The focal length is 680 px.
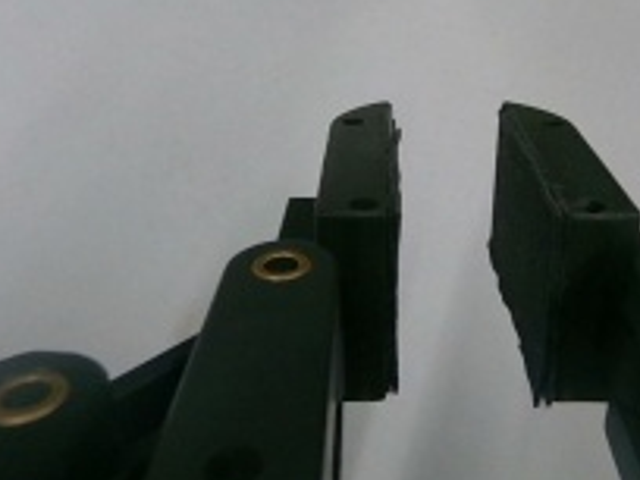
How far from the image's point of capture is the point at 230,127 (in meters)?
0.168

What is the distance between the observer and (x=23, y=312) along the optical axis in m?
0.147

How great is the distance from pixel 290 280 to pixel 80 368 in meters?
0.022

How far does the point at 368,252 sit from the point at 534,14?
0.139 metres

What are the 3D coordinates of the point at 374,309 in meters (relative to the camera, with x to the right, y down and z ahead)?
(0.007, 0.009, 0.086)

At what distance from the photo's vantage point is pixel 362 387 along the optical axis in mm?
90

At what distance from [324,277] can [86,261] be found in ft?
0.296

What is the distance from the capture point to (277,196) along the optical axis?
0.161 meters

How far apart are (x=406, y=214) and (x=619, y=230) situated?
0.087 m

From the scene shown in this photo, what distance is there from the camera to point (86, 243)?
0.154 meters

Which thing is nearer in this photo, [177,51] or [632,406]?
[632,406]

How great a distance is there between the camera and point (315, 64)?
0.584 ft

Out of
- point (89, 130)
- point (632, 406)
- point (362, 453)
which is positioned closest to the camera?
point (632, 406)

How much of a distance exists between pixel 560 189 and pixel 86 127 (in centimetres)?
12.2

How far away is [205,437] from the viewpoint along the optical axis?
0.191 ft

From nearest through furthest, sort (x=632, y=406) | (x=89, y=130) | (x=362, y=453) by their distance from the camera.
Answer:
(x=632, y=406), (x=362, y=453), (x=89, y=130)

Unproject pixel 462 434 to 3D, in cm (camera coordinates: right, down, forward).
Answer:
(2.9, 4.0, 13.9)

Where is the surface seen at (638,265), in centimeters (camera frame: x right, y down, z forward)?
(3.5, 0.3, 7.2)

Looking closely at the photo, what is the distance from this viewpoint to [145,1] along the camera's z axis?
0.604 ft

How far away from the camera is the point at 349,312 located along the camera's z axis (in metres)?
0.087

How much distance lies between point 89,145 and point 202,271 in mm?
42

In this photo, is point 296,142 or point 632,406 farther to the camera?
point 296,142

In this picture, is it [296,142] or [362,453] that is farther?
[296,142]
